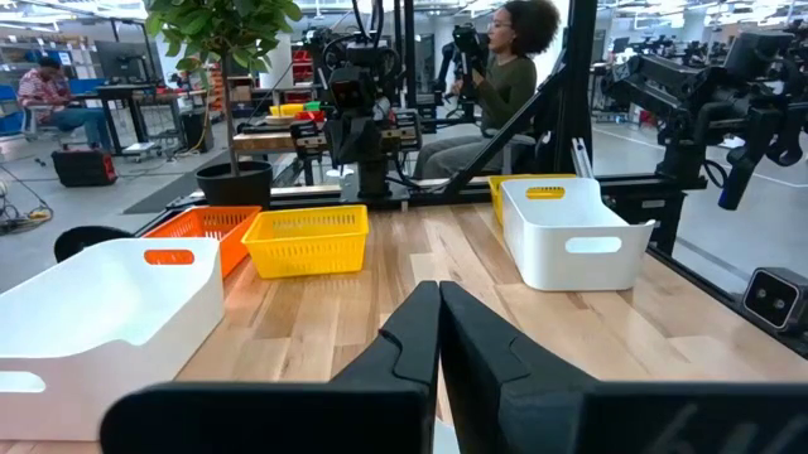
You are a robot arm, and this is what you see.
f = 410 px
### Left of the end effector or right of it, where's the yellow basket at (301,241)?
Left

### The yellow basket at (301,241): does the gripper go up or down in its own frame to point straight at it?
Down

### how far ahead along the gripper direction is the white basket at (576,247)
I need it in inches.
About 12.7 inches

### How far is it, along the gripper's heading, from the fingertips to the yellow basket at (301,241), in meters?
About 0.385 meters

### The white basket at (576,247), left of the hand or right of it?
Right

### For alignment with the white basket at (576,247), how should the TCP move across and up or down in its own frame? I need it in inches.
6.9 inches to the right, 4.5 inches down

